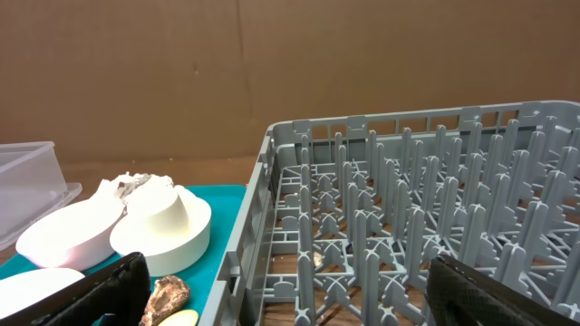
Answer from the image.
To be in line with the cup @ (163, 217), the fingertips should slide 140 millimetres left.
Only counting the approach direction, the cup @ (163, 217) is forward of the fingertip plane by 200 millimetres.
